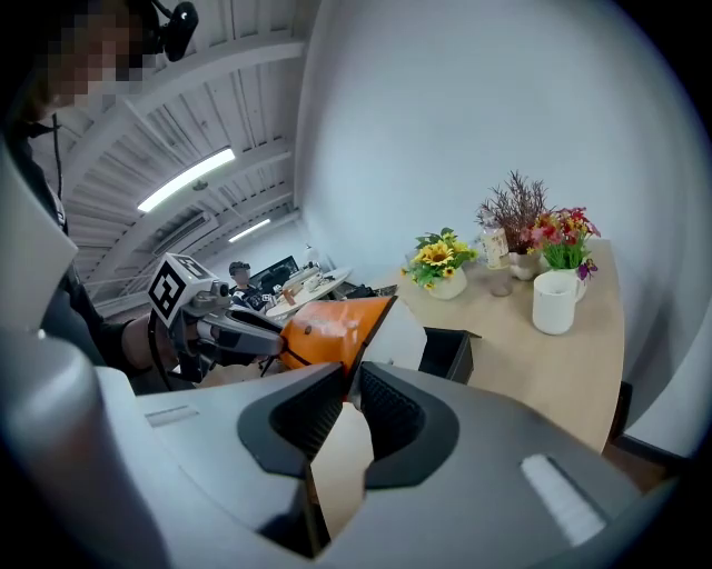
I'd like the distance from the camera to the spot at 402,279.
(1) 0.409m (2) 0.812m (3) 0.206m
2

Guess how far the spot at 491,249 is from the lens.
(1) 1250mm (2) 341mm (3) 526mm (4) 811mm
2

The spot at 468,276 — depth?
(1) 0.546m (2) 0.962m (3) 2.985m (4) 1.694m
1

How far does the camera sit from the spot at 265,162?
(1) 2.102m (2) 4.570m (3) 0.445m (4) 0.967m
1

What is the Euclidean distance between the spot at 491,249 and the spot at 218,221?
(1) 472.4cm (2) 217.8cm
1

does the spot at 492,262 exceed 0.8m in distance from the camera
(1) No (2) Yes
1

